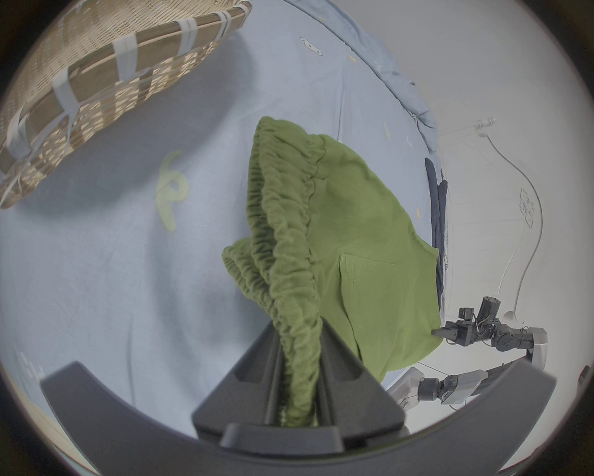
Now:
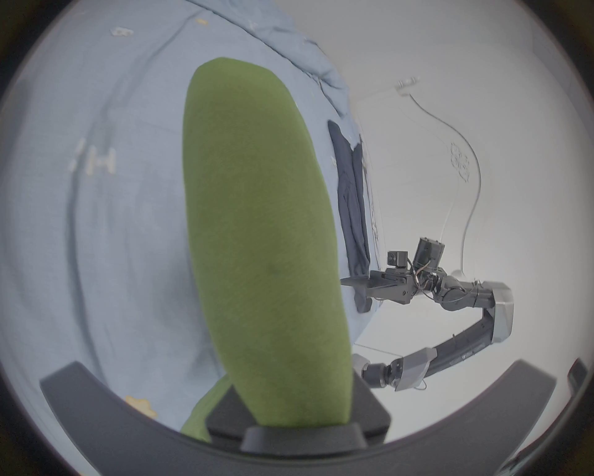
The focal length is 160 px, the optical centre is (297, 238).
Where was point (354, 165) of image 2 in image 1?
[440, 199]
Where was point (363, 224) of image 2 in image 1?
[441, 253]
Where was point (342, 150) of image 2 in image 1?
[434, 185]
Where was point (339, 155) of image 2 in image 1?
[432, 190]
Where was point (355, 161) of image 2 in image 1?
[440, 196]
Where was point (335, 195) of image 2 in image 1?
[430, 224]
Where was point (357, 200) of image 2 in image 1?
[440, 232]
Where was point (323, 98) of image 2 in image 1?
[419, 136]
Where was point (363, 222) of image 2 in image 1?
[442, 252]
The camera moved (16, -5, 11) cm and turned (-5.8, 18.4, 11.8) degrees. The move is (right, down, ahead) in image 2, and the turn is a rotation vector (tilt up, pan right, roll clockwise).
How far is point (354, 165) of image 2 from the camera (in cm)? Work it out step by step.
In image 1: (440, 199)
Lens distortion: too large to triangulate
Estimated depth ≈ 63.6 cm
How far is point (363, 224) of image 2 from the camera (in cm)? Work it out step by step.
In image 1: (441, 253)
Lens distortion: too large to triangulate
Estimated depth ≈ 61.3 cm
